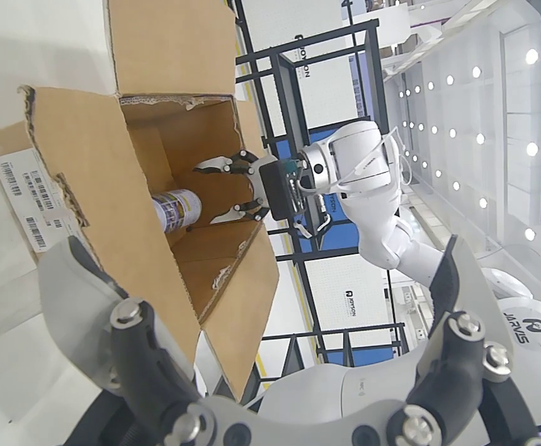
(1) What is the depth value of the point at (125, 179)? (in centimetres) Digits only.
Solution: 22.1
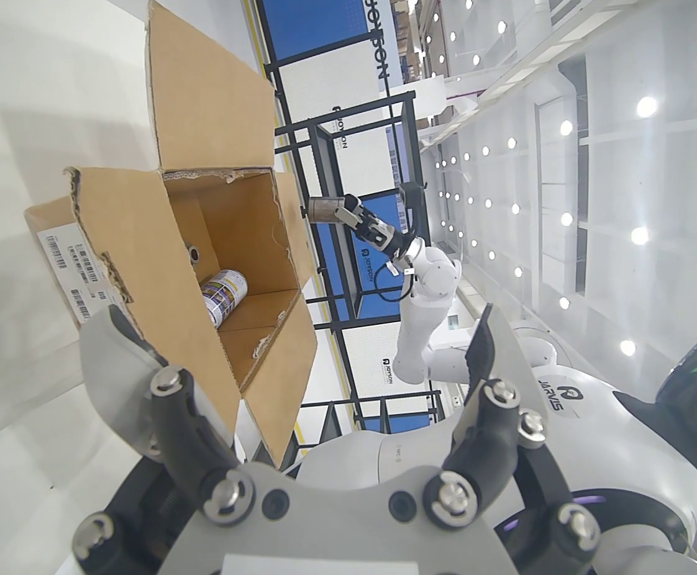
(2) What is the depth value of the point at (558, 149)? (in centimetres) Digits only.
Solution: 438.3
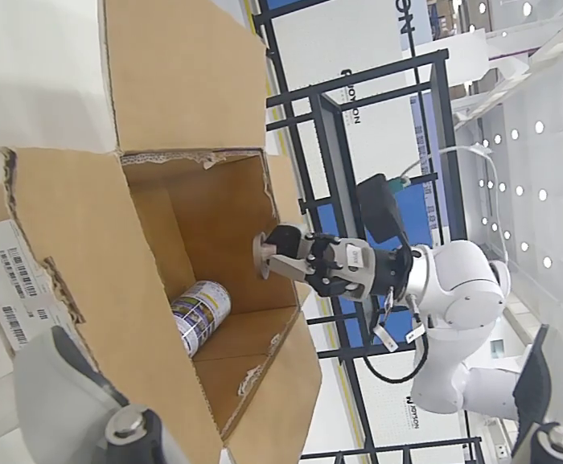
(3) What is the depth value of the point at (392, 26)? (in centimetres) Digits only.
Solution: 308.5
